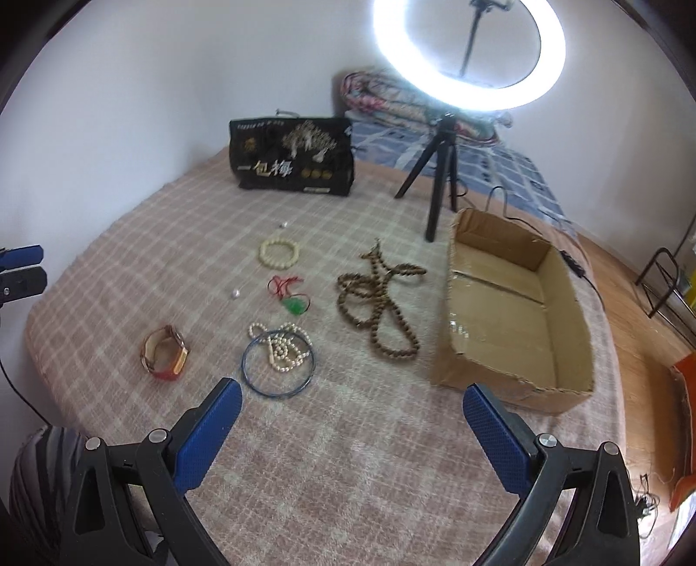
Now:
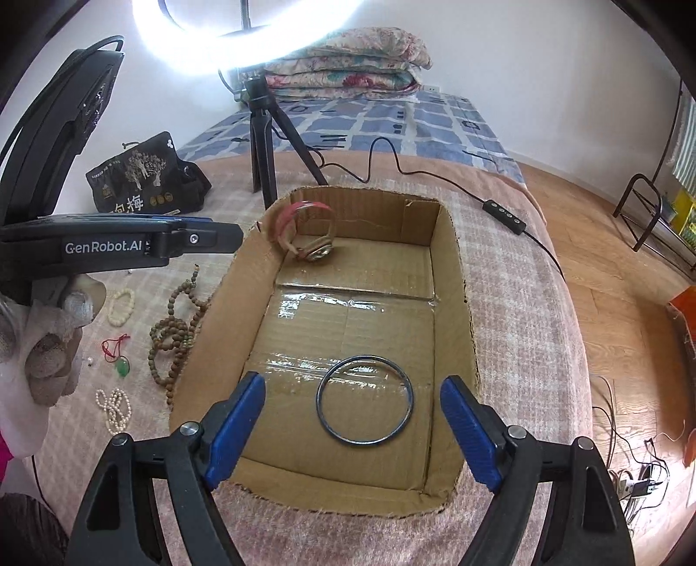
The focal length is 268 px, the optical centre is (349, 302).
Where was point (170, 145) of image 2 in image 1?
[347, 132]
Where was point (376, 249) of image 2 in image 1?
[506, 265]
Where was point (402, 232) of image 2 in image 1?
[522, 258]
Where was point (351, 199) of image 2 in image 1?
[499, 227]
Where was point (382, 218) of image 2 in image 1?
[513, 245]
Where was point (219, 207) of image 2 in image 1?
[370, 199]
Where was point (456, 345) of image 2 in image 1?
[570, 323]
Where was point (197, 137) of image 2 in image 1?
hidden
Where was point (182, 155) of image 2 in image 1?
hidden
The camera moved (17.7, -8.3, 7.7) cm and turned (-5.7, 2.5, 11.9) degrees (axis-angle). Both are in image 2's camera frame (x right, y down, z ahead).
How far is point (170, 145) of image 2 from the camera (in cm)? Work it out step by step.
In image 1: (347, 132)
Lens distortion: too large to triangulate
Estimated depth ≈ 26.8 cm
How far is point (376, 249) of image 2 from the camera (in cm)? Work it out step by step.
In image 1: (506, 265)
Lens distortion: too large to triangulate
Estimated depth ≈ 28.2 cm
